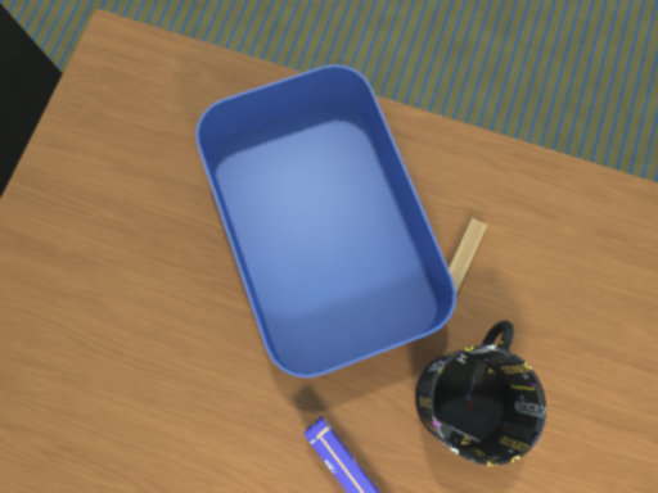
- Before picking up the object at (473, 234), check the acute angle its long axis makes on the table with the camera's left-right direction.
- 63 deg
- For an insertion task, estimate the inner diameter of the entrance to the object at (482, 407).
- 3.5 inches
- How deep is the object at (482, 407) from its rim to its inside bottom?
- 3.7 inches
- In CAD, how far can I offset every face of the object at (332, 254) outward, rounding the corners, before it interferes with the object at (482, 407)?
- 0.9 inches
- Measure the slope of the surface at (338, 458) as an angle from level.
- 1 deg
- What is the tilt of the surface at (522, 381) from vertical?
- 2 deg
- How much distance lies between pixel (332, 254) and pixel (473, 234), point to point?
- 5.7 inches
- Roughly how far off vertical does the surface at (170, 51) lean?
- 90 deg
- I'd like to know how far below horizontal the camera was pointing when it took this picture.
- 77 deg
